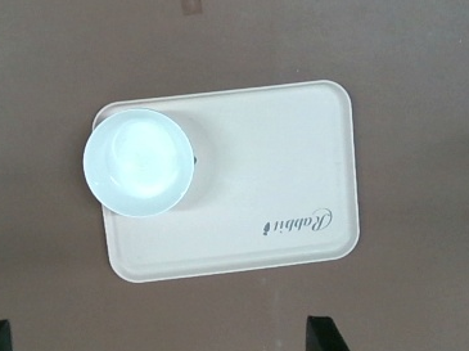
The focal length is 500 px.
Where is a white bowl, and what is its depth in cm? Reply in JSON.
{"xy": [139, 156], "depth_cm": 57.5}
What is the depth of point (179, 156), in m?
0.567
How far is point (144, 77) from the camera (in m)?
0.582
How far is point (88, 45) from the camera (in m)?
0.575
